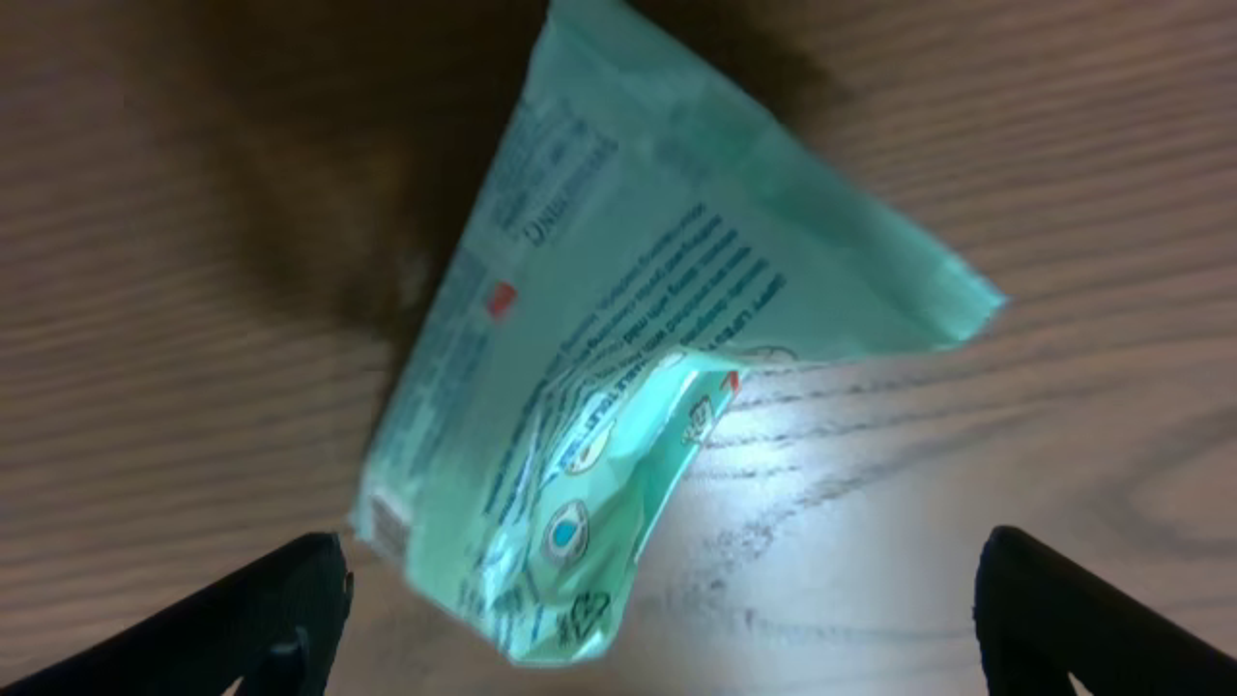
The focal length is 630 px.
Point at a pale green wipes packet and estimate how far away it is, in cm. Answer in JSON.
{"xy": [677, 258], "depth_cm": 9.2}
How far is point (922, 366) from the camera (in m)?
0.14
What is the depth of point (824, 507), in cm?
15.6
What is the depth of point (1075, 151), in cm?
12.5
